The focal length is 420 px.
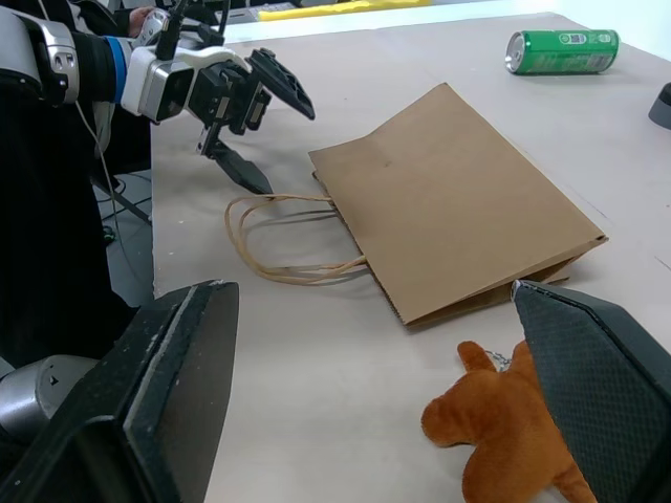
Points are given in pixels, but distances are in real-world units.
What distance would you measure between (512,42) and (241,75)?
1.415 ft

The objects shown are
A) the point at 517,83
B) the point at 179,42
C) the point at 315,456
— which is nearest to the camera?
the point at 315,456

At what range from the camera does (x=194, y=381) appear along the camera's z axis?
0.219 ft

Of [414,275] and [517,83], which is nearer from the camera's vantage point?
[414,275]

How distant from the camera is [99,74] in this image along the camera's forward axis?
32.1 centimetres

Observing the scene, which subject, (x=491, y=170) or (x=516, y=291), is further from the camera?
(x=491, y=170)

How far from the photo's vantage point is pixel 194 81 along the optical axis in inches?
12.49

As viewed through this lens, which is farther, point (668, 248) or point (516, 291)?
point (668, 248)

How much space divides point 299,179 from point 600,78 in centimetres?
46.5

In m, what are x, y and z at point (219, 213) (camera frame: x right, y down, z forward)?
(-0.098, -0.035, 0.367)

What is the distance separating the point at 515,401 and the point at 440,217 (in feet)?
0.484

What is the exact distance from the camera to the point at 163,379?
0.059 m

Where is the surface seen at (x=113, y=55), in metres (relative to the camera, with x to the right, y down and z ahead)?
(-0.173, -0.158, 0.325)

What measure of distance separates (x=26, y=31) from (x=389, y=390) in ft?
1.159

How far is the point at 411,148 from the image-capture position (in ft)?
1.206

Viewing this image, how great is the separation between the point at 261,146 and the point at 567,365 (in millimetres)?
409

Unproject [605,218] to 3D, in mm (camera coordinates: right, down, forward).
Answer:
(239, -30, 353)

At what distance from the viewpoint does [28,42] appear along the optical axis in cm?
29.3

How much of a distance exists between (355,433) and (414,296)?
9.4 cm

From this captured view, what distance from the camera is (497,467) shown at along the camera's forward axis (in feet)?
0.625

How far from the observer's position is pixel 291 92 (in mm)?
317

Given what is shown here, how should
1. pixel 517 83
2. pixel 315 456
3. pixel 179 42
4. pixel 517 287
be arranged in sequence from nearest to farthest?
1. pixel 517 287
2. pixel 315 456
3. pixel 179 42
4. pixel 517 83

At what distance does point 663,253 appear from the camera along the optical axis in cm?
31.7
